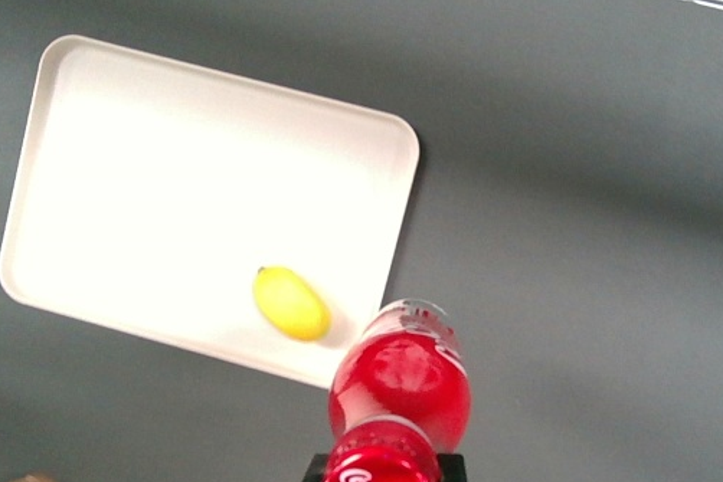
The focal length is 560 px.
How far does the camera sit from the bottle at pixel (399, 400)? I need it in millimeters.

170 mm

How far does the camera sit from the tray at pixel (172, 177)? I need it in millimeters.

543 mm

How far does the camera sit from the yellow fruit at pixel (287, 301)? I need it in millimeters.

497 mm

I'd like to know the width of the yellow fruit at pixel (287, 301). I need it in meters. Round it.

0.05 m

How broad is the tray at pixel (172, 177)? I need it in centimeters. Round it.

27 cm

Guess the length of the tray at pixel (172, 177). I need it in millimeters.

383 mm

